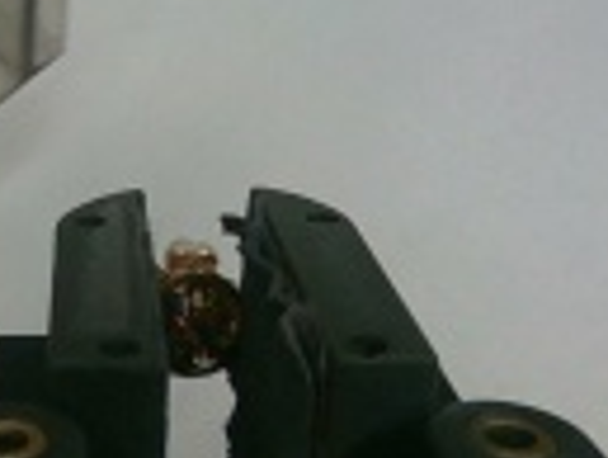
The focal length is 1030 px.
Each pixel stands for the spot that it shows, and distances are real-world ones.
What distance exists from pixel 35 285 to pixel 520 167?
0.101 metres

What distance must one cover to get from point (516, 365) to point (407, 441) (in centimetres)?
12.1

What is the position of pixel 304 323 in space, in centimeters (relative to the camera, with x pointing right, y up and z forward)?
(0.0, -0.8, 8.3)

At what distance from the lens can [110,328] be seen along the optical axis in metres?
0.081

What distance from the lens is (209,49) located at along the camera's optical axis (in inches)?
8.67

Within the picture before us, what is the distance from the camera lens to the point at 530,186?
21.7cm

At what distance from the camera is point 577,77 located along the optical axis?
0.771 feet

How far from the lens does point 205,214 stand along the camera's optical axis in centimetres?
19.9

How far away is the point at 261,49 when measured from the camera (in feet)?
0.731

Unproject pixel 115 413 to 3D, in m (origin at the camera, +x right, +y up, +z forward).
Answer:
(-0.015, -0.014, 0.077)

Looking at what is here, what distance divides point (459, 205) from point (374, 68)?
0.119ft

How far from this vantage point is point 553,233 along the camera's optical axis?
0.696 feet

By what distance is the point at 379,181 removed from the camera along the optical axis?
211 mm

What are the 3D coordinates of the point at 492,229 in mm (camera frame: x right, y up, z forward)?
(35, 0, 210)

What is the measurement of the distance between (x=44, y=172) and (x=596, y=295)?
0.107 metres

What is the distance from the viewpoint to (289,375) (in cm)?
8.4
